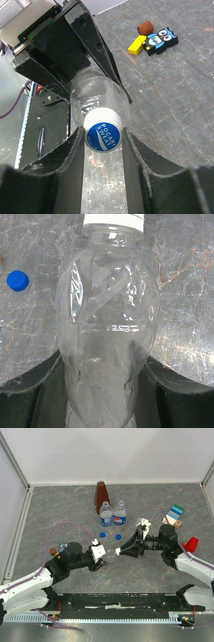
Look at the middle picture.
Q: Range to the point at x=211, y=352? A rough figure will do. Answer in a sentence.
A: From the lens, the point at x=211, y=352 is about 0.24 m away.
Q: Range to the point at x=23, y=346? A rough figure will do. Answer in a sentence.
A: From the lens, the point at x=23, y=346 is about 0.27 m away.
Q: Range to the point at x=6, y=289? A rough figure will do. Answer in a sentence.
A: From the lens, the point at x=6, y=289 is about 0.29 m away.
